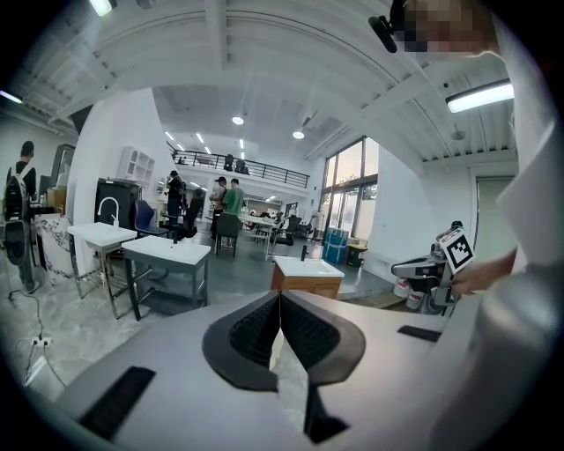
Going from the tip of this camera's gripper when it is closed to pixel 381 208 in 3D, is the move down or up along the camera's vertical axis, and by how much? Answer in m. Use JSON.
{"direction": "up", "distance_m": 0.516}

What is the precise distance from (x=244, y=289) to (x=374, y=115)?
2.857m

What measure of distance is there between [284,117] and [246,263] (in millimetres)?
6141

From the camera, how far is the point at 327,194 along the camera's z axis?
603.1 centimetres

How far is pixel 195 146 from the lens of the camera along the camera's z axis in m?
5.620

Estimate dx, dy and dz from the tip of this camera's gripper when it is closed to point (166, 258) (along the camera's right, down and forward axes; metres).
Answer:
(-0.831, 0.188, 0.677)

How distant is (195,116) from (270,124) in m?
3.402

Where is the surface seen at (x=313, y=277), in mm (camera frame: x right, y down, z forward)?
(288, 441, 1074)

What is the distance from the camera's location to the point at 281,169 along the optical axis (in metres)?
6.987

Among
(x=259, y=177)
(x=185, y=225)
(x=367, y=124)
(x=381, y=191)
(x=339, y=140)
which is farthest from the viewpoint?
(x=259, y=177)

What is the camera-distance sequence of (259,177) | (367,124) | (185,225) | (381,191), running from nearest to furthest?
(367,124)
(185,225)
(381,191)
(259,177)

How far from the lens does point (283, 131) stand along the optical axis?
5691 mm

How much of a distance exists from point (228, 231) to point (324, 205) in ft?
16.561

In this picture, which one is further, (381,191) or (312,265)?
(381,191)

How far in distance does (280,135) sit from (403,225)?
6.367 meters

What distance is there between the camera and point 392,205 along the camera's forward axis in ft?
8.839

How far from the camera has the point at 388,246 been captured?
2.646 metres

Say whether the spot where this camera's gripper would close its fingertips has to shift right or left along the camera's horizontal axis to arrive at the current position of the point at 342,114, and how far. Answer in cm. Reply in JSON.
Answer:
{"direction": "right", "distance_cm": 83.1}

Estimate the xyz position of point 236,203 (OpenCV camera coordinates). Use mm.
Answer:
(-951, -482, 2843)

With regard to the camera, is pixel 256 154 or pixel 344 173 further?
pixel 256 154

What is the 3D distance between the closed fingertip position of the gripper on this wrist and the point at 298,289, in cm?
107.2

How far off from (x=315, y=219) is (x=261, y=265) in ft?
14.849

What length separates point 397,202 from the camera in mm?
2577

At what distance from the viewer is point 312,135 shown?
5746mm

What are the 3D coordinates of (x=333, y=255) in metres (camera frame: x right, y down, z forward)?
(1.431, 0.782, 3.335)

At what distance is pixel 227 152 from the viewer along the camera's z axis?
635.7cm

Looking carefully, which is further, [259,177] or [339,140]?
[259,177]
